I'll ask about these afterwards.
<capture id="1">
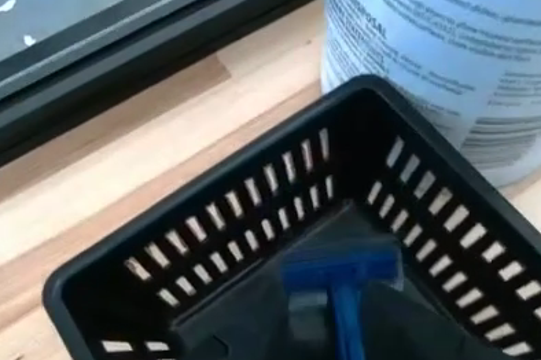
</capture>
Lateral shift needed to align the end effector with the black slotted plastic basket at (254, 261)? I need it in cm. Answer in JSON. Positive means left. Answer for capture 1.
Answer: {"left_cm": 2.2}
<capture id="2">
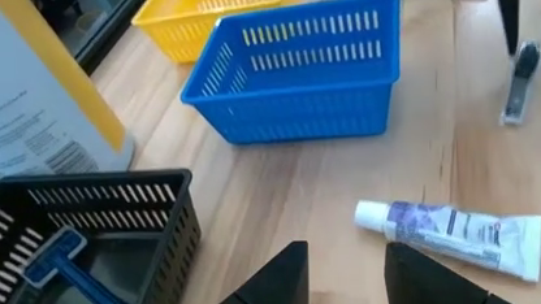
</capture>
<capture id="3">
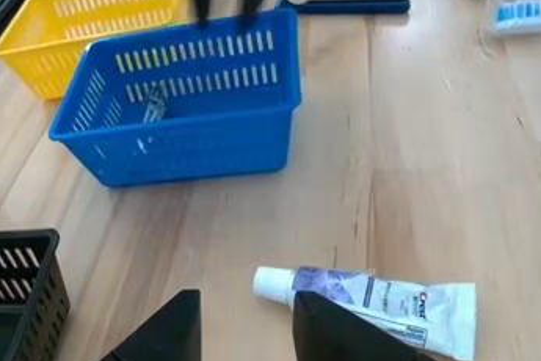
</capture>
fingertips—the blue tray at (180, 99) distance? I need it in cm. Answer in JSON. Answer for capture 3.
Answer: {"answer_cm": 30.7}
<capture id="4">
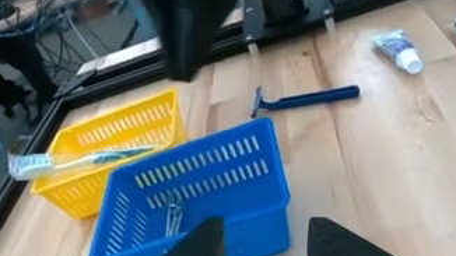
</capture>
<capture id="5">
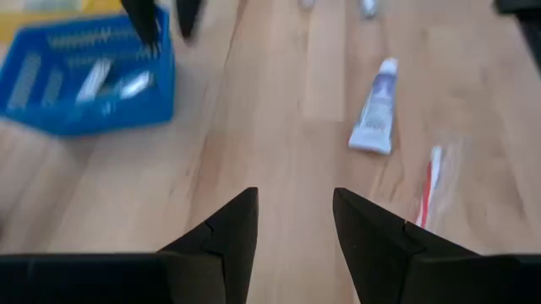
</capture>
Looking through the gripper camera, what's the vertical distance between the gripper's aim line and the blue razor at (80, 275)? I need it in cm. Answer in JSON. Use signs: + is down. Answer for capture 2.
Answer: {"down_cm": 8.7}
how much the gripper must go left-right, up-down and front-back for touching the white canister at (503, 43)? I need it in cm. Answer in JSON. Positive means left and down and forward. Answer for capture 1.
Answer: {"left_cm": -4.0, "down_cm": -6.0, "forward_cm": 1.3}
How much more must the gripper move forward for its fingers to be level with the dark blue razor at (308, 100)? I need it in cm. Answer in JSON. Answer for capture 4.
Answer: {"answer_cm": 37.6}
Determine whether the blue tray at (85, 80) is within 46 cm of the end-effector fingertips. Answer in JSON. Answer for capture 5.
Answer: {"answer": true}
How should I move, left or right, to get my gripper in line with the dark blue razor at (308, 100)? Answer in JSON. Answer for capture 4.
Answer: {"answer": "right"}
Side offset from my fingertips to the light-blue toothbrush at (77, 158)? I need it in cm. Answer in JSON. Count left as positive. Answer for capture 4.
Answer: {"left_cm": 16.4}
